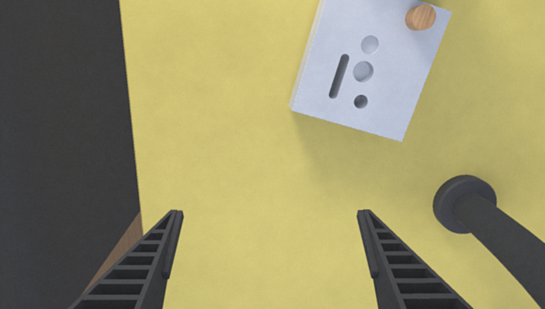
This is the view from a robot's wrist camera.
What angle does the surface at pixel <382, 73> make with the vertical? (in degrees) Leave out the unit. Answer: 90
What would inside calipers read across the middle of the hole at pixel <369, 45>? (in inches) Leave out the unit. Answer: 0.9
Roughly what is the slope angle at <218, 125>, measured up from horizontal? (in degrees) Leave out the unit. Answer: 0
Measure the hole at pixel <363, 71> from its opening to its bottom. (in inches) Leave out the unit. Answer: 0.7
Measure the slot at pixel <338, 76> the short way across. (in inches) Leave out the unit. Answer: 0.4
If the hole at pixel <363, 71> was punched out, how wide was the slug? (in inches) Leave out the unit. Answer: 1.0
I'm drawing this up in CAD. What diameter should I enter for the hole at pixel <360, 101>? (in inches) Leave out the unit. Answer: 0.7
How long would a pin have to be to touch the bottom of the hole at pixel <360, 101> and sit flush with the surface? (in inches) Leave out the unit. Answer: 1.4
